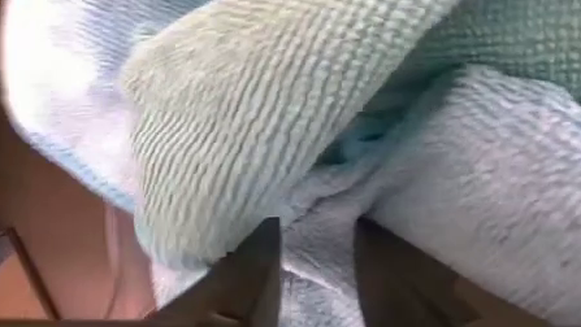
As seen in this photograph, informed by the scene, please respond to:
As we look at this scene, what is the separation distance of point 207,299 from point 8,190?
267 millimetres

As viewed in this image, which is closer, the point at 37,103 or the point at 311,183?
the point at 311,183

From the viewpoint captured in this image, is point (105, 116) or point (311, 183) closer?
point (311, 183)

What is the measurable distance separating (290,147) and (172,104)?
27 mm

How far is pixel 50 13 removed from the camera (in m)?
0.12

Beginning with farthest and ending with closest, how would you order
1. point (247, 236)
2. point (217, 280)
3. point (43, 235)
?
1. point (43, 235)
2. point (247, 236)
3. point (217, 280)

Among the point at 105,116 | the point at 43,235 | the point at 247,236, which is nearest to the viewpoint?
the point at 247,236

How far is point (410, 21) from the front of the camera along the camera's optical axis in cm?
7.1

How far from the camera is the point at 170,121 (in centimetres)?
8.6

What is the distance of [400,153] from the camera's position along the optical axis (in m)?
0.09

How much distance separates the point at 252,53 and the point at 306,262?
5.1cm

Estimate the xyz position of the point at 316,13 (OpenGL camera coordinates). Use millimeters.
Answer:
(5, 26, -74)

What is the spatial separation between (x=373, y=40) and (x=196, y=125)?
37 millimetres

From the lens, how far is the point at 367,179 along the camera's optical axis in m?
0.09

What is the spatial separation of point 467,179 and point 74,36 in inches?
4.24

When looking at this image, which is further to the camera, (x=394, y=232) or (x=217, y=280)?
(x=394, y=232)

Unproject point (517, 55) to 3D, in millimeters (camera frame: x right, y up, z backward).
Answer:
(43, 21, -80)

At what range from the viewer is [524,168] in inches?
2.99

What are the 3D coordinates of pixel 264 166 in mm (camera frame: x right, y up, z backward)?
(-5, -1, -81)

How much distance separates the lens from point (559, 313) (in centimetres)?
7.6

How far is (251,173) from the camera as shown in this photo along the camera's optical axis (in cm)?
8.1

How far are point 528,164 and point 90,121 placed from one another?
112 mm

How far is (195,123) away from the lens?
0.08m
